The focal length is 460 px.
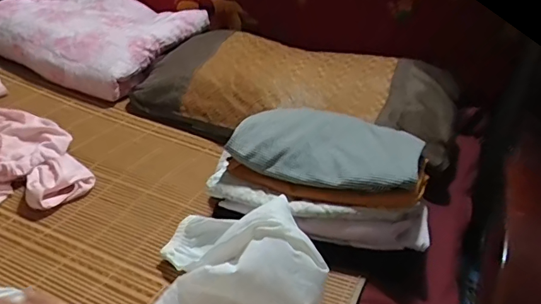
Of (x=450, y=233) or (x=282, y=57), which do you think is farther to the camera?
(x=282, y=57)

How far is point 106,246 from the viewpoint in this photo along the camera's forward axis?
64.2 centimetres

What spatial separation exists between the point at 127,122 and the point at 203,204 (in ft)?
1.117

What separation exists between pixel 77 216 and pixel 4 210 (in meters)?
0.116

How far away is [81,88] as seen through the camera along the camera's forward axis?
1023 millimetres

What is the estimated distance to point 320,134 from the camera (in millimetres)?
681

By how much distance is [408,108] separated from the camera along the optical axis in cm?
91.9

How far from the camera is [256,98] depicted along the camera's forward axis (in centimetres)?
90.4

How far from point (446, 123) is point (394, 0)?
13.11 inches

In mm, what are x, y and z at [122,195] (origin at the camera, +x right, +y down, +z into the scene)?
(-243, 71, 759)

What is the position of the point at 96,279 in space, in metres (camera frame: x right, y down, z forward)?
(-0.221, 0.161, 0.589)

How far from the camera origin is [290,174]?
2.097 ft

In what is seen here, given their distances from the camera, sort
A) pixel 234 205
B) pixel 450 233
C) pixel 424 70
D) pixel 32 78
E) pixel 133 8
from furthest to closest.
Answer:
pixel 133 8 > pixel 32 78 > pixel 424 70 > pixel 450 233 > pixel 234 205

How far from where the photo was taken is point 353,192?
60.3 centimetres

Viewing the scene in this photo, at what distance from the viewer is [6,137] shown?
2.626 feet

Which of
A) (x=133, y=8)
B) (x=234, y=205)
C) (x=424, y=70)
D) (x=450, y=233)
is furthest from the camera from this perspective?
(x=133, y=8)

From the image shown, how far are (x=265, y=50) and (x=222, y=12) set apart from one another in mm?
231

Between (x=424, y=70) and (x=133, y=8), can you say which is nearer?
(x=424, y=70)

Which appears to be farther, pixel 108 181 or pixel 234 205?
pixel 108 181

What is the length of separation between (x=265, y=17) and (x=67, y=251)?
0.902 metres

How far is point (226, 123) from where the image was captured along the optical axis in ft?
3.017

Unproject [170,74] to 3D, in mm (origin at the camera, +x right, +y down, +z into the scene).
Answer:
(-222, -171, 1029)

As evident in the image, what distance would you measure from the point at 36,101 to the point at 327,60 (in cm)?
65.1
